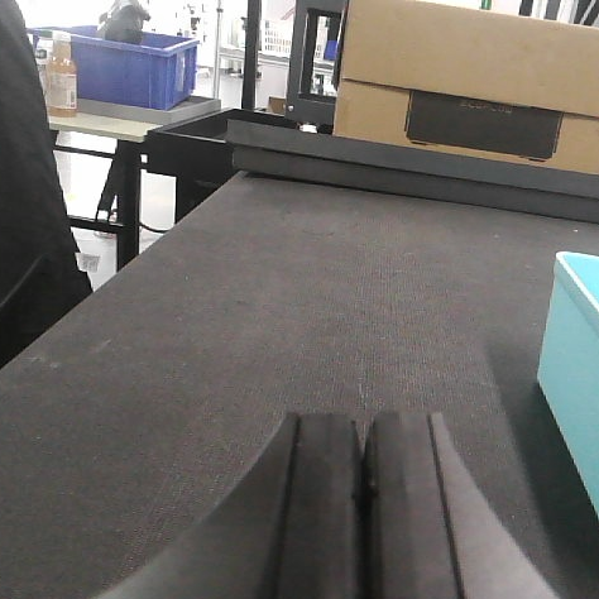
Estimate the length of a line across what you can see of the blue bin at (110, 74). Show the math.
Actual size ≈ 14.0 cm
Opposite edges: (107, 101), (115, 41)
Apparent size = √((115 − 107)² + (101 − 41)²) = 61 px
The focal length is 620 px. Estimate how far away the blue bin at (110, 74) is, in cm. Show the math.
Distance from the camera = focal length × actual size / apparent size = 620 × 14.0 / 61 = 142.3 cm
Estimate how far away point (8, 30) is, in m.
0.832
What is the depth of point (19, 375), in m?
0.408
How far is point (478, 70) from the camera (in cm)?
95.6
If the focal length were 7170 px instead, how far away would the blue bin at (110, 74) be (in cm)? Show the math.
Distance from the camera = focal length × actual size / apparent size = 7170 × 14.0 / 61 = 1645.6 cm
